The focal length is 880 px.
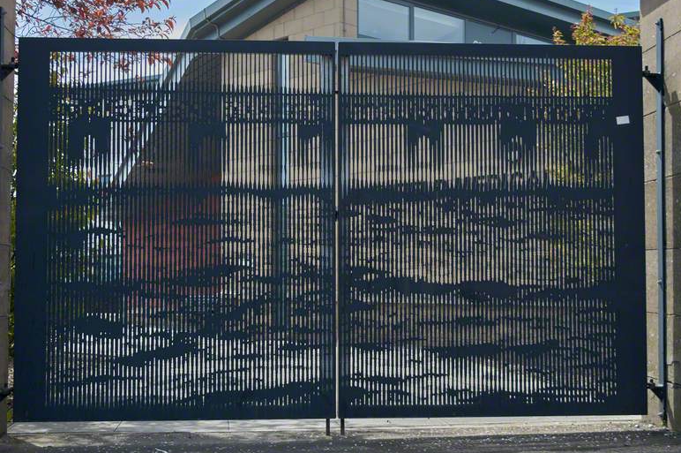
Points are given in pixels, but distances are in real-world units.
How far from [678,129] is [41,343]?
5.92 meters

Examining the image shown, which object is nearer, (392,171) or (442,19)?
(392,171)

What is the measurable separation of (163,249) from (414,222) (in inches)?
88.6

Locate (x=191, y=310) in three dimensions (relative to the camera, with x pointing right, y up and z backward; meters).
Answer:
(-1.32, -0.74, -7.77)

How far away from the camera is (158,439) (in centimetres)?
777

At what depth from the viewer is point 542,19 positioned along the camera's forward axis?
65.2ft

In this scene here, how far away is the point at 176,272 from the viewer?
776cm

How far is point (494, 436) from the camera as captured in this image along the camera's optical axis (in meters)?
7.92

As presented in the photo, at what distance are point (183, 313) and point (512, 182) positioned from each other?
10.4ft

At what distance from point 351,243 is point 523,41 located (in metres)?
14.0

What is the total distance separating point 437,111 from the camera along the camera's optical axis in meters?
8.01

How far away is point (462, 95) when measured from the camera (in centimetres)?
802

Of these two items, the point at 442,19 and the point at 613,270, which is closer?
the point at 613,270

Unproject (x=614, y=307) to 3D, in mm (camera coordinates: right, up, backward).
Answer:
(2505, -742, -8034)

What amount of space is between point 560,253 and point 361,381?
7.06 feet

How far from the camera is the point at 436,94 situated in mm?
8013

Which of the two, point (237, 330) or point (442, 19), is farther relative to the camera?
point (442, 19)

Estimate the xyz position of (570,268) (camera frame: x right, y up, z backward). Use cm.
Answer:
(209, -38, -800)

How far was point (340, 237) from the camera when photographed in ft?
25.8

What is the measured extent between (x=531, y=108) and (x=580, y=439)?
3010mm

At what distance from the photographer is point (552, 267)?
800cm
